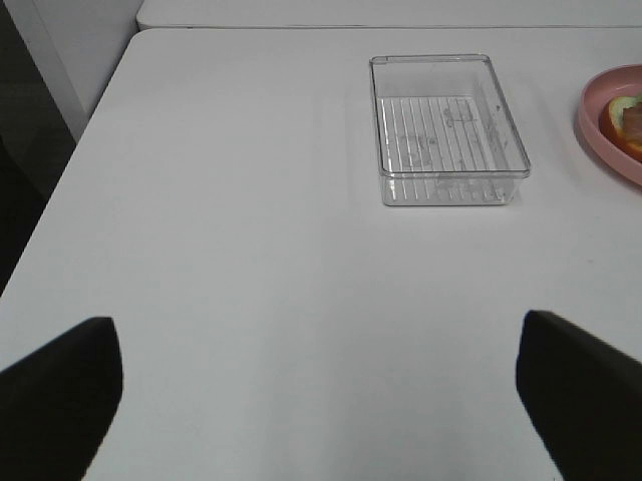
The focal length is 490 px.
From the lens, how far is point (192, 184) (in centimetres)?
49.8

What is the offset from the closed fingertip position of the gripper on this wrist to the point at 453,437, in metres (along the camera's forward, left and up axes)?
(0.217, -0.091, -0.117)

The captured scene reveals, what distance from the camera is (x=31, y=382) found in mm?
87

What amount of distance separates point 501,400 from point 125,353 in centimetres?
27.9

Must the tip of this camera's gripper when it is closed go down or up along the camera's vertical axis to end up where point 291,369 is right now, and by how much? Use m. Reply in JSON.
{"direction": "down", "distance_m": 0.081}

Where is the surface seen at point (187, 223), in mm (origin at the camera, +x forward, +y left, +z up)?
(465, 124, -5)

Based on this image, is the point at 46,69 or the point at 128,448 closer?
the point at 128,448

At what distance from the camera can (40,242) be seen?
452 mm

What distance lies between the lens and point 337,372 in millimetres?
368

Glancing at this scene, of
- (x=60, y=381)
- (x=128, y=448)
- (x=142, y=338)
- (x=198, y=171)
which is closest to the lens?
(x=60, y=381)

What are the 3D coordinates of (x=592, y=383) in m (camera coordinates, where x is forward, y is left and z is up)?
(0.093, -0.051, -0.031)

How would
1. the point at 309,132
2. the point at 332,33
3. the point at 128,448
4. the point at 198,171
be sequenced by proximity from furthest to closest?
the point at 332,33, the point at 309,132, the point at 198,171, the point at 128,448

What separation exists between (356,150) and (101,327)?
438 mm

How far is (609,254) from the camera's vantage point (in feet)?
1.44

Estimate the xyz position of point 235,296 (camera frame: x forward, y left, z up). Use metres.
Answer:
(0.412, 0.070, -0.065)

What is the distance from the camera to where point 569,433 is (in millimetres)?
101

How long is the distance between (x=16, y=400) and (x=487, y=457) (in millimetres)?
322

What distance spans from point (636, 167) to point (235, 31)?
1.687 feet

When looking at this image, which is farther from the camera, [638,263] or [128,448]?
[638,263]

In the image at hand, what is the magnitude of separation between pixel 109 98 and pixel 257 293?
0.34 metres

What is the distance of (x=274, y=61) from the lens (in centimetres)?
64.0

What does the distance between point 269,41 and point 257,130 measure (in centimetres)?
18.4

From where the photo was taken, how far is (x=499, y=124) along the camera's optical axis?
1.639ft

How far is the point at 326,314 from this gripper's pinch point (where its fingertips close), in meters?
0.28

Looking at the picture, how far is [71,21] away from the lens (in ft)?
1.75

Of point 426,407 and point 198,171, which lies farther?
point 198,171

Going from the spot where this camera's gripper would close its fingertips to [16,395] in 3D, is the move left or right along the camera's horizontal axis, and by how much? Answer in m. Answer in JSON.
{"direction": "left", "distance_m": 0.050}
